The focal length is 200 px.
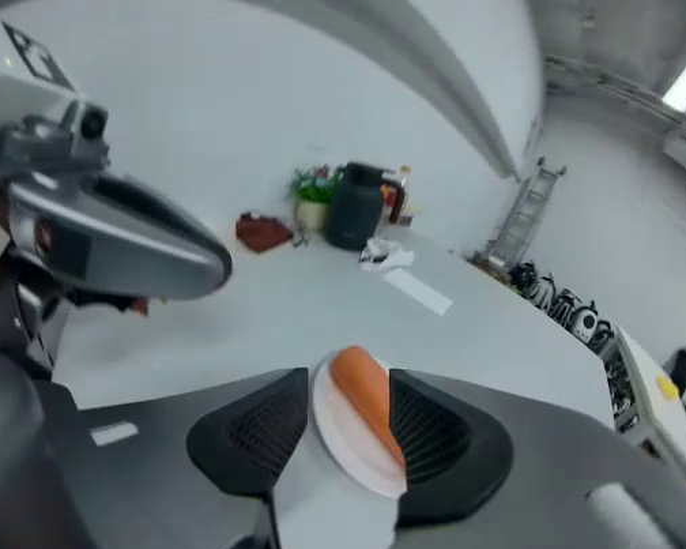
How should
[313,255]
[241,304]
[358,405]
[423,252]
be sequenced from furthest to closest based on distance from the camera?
[423,252]
[313,255]
[241,304]
[358,405]

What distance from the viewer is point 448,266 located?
1.633 ft

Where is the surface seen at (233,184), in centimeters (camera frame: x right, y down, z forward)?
(-24.8, -19.9, 40.8)

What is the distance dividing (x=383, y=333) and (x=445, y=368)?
3.71 inches

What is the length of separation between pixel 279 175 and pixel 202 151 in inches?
7.30

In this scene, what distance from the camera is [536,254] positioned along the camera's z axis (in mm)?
1746

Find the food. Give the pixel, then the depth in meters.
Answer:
(365,394), 0.163 meters

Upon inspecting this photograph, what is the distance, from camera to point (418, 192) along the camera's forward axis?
84.5 centimetres

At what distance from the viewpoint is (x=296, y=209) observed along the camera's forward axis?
539mm

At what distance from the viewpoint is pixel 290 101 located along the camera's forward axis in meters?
0.37

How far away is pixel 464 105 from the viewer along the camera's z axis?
69.4 centimetres

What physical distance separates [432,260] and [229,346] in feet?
1.55

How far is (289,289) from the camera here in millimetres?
296

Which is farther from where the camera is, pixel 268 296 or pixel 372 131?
pixel 372 131

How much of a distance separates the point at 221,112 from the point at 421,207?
34.35 inches

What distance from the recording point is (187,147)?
1.012ft

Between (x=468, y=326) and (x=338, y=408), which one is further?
(x=468, y=326)

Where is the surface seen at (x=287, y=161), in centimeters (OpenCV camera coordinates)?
(-13.7, -27.6, 45.5)

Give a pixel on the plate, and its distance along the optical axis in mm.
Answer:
(345, 446), 138 mm
